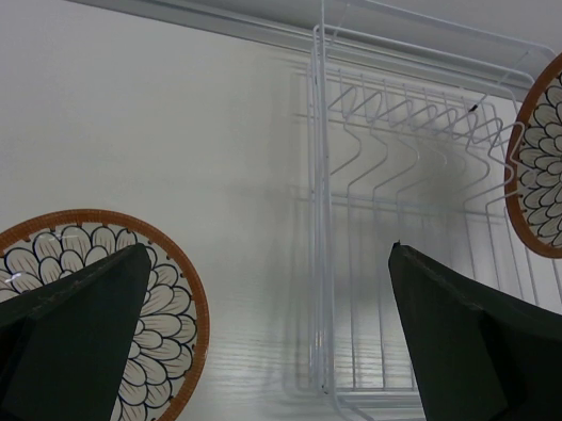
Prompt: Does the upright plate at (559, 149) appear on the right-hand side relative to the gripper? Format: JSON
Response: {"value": true}

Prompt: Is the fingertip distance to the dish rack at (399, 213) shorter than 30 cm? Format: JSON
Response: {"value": false}

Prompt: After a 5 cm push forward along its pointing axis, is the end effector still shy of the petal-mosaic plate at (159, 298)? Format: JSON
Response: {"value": true}

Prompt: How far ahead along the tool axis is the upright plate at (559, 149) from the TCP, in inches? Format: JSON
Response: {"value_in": 8.2}

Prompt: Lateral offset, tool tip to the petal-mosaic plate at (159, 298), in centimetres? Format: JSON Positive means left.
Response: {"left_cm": 10.5}

